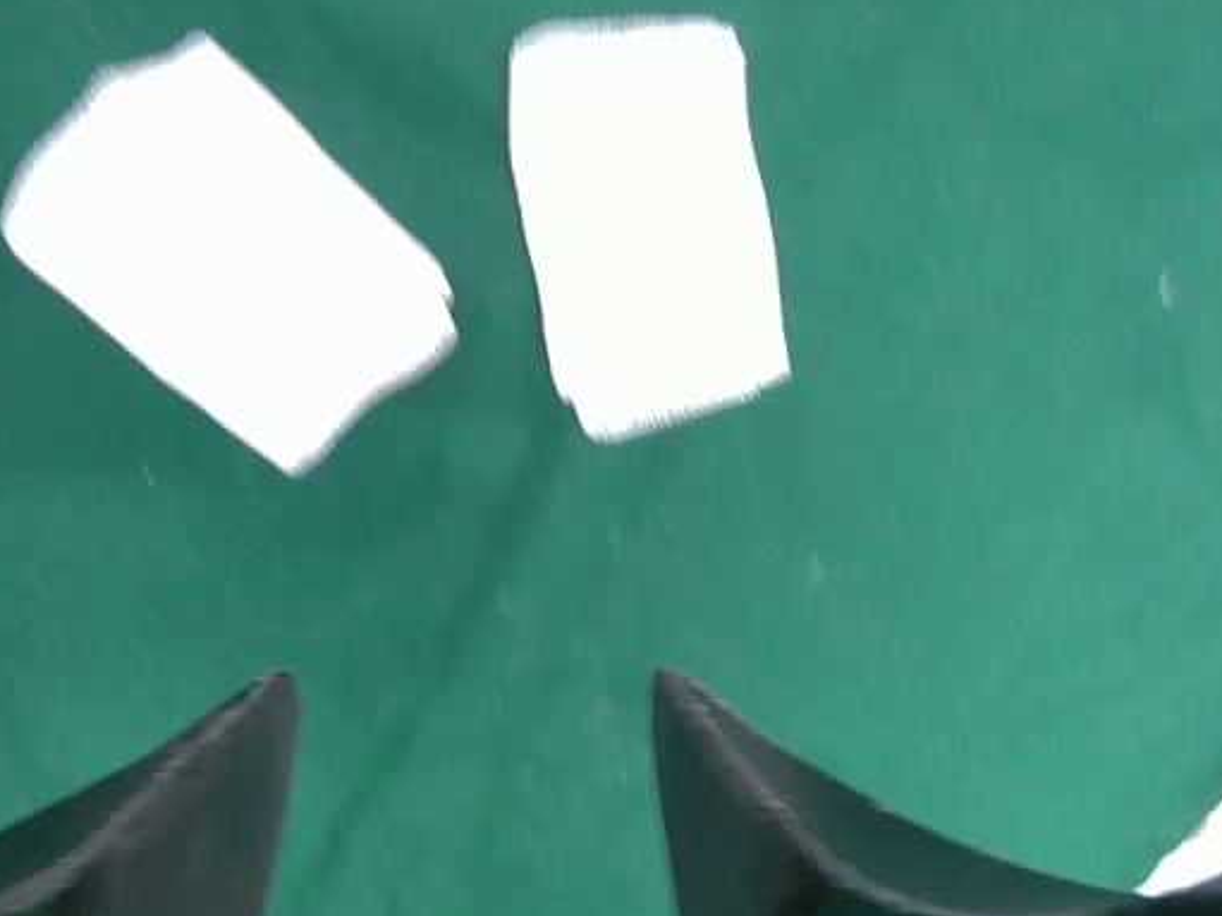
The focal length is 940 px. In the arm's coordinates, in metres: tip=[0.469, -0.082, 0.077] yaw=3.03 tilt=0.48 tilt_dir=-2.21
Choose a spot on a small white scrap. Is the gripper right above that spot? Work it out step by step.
Small white scrap: pixel (180, 206)
Where the gripper would land: (415, 532)
Gap right in the picture: about -0.039 m
Gap up in the picture: about 0.068 m
Picture right, in the arm's axes = (cos(yaw), sin(yaw)) = (cos(3.03), sin(3.03)) = (-0.994, 0.111)
Picture up, in the arm's axes = (-sin(yaw), cos(yaw)) = (-0.111, -0.994)
Move = gap right * picture right + gap up * picture up = -0.039 * (-0.994, 0.111) + 0.068 * (-0.111, -0.994) = (0.031, -0.072) m
Goal = tip + move = (0.469, -0.082) + (0.031, -0.072) = (0.500, -0.154) m
Length of the move = sqrt(0.031^2 + (-0.072)^2) = 0.078 m
Lined up (within 0.02 m)? 0.078 >= 0.02, so no
